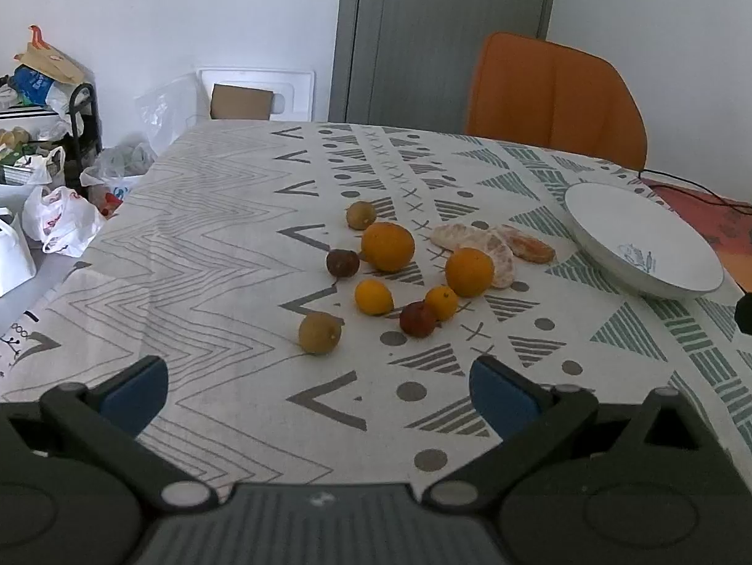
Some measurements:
[INFO] the small brown fruit at x=320, y=330 grasp width: 26 millimetres
[INFO] the orange at x=385, y=243_width: 42 millimetres
[INFO] depth order the white plate at x=632, y=235 vs the orange at x=385, y=243 - farther: The white plate
[INFO] depth reading for the small brown fruit at x=320, y=330: 281 millimetres
